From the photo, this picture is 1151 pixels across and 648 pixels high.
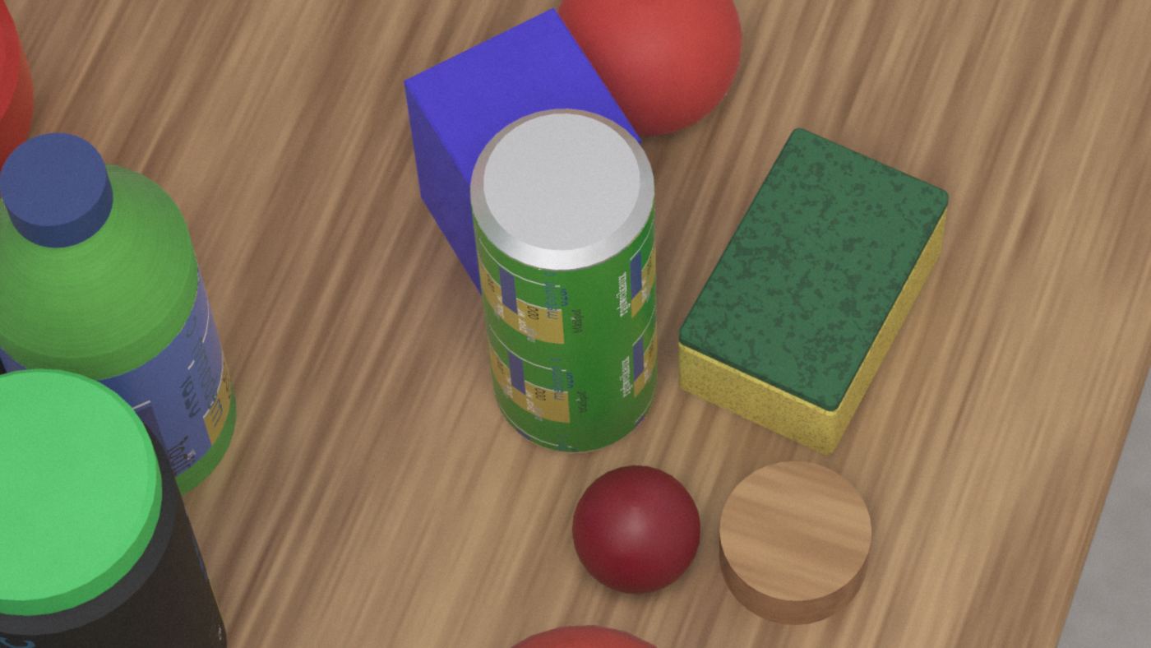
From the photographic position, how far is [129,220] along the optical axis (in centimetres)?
94.3

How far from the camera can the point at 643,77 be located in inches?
41.68

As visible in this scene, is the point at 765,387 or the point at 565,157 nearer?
the point at 565,157

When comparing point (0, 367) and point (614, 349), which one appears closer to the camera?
point (614, 349)

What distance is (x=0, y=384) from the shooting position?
0.912m

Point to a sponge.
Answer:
(811, 290)

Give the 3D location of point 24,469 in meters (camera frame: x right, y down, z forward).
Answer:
(-0.151, 0.040, 0.901)

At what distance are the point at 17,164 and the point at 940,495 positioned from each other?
0.312 metres

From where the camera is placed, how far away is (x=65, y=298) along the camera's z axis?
94.0 cm

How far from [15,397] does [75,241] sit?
4.8 cm

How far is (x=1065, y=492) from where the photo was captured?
104.1 cm

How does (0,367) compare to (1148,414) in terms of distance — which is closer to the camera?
(0,367)

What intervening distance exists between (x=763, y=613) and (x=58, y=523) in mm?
239

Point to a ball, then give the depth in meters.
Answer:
(636,529), 0.998 meters

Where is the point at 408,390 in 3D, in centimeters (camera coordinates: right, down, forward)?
(-5.4, 2.1, 106.4)

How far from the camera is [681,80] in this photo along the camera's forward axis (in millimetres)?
1061

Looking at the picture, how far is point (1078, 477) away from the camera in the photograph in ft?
3.422

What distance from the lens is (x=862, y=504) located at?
3.343 feet
